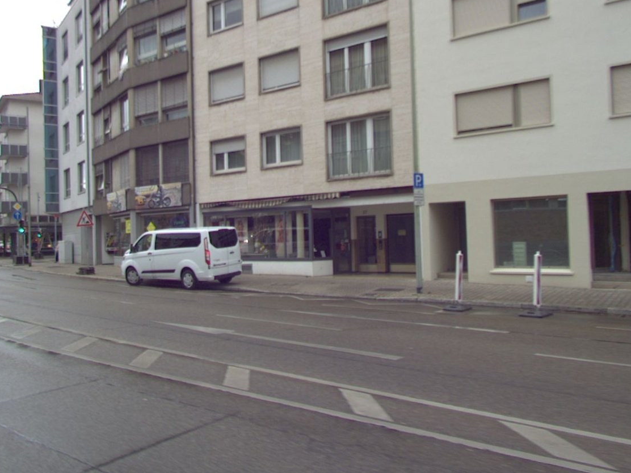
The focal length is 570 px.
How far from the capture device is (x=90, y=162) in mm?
31430

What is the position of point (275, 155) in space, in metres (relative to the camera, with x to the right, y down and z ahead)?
(-1.63, -3.15, 22.46)

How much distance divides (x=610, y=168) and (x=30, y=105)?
55.6m

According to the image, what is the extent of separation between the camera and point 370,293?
1672 centimetres

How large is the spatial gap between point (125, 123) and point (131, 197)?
4254mm

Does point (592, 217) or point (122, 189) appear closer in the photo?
point (592, 217)

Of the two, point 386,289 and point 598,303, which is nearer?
point 598,303

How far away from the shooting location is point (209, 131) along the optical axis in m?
23.5

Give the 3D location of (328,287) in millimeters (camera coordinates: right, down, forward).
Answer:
(353, 1578, 18119)

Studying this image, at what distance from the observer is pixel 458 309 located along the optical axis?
13.1 m

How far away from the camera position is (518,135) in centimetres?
1711

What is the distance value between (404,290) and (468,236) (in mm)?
4567

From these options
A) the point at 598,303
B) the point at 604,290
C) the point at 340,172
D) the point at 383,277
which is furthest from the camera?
the point at 383,277

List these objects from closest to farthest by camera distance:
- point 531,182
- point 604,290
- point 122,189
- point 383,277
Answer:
point 604,290 < point 531,182 < point 383,277 < point 122,189

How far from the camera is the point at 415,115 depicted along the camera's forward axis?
16038 mm

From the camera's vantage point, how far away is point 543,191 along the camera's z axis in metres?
16.8

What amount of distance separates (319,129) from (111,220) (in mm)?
16518

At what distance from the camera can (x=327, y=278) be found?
67.3 ft

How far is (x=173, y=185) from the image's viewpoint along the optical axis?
24430 millimetres

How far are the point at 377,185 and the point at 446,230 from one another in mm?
2760

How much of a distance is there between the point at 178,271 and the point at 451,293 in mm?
8680

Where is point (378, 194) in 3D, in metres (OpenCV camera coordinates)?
(2.08, -1.40, 19.66)

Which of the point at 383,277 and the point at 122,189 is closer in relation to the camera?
the point at 383,277
